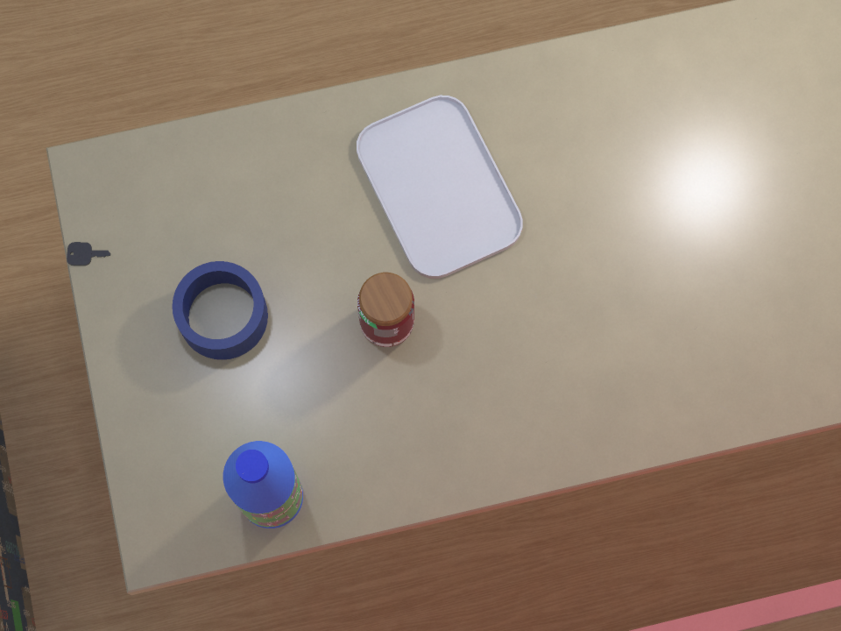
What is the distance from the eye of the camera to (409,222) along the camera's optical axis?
1.646 metres

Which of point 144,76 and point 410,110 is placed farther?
point 144,76

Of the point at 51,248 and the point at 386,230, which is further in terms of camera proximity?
the point at 51,248

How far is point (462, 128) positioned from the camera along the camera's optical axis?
1.676 m

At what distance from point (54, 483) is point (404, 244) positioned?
881 mm

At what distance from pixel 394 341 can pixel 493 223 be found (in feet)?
0.596

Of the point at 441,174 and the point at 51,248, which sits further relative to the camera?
the point at 51,248

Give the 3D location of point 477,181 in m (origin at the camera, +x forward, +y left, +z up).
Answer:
(1.660, -0.064, 0.151)

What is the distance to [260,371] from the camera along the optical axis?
63.13 inches

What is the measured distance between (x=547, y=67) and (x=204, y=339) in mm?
507

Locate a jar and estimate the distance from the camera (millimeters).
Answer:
[385, 309], 1519 millimeters

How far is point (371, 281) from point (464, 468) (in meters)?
0.227

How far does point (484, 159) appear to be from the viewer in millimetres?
1667

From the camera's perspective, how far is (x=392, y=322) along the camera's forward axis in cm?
151.9

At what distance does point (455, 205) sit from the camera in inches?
65.04

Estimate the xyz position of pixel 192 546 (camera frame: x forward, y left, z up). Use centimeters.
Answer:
(155.3, 24.1, -24.4)

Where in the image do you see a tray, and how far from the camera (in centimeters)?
(439, 187), 165.8 centimeters

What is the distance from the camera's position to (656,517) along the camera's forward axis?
7.356ft

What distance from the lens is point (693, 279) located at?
1.635 m
